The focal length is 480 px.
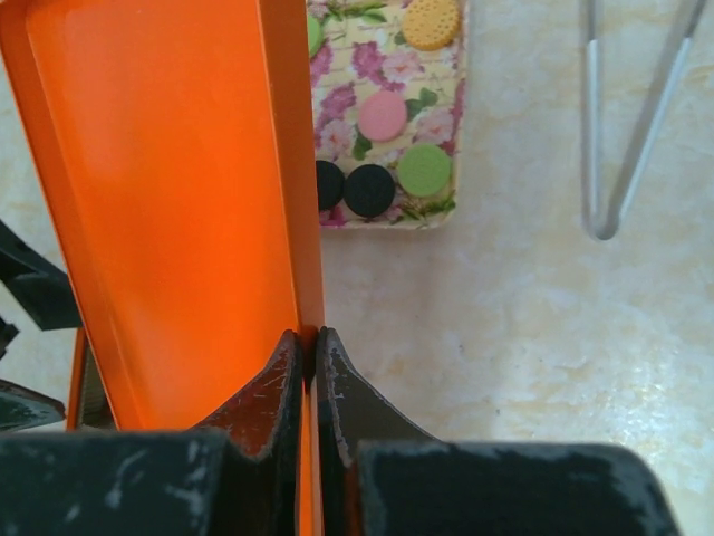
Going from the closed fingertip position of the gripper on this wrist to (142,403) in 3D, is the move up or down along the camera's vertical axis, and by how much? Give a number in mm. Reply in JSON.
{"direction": "down", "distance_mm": 57}

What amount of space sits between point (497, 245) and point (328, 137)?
7.05 inches

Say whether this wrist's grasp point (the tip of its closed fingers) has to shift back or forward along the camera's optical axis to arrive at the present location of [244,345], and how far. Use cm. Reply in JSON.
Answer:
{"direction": "forward", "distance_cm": 4.5}

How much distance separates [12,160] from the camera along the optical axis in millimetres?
608

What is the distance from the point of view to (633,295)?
36.3cm

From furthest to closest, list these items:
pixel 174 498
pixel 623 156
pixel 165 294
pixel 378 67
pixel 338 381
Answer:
pixel 378 67 > pixel 623 156 > pixel 165 294 > pixel 338 381 > pixel 174 498

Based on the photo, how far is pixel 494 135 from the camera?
40.2 cm

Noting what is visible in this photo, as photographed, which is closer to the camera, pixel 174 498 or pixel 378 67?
pixel 174 498

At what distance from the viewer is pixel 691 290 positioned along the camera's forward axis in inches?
13.81

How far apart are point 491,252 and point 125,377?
0.284 meters

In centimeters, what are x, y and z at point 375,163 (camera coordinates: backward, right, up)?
(-42.9, 1.5, 9.2)

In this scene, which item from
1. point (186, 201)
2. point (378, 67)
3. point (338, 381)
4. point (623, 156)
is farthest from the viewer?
point (378, 67)

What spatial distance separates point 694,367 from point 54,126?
42.4cm

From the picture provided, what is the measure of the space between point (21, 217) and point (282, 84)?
637mm

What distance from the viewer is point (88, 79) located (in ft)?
0.641

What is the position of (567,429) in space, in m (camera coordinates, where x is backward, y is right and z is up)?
(-0.372, 0.158, -0.122)

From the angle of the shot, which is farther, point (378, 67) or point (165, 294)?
point (378, 67)

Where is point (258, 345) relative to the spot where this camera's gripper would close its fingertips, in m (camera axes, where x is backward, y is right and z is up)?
(-0.040, -0.026, -0.009)

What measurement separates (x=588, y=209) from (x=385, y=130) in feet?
0.572

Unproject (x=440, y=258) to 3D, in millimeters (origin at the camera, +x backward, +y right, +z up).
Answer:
(-411, 69, 8)

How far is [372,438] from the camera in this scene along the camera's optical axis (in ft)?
0.243

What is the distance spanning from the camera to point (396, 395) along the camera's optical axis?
41.8cm

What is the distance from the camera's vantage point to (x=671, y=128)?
0.360 meters

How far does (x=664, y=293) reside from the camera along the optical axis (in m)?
0.356

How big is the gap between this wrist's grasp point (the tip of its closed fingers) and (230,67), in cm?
8.9

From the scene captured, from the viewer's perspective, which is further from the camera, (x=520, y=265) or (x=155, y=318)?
(x=520, y=265)

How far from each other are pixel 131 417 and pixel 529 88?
1.233 ft
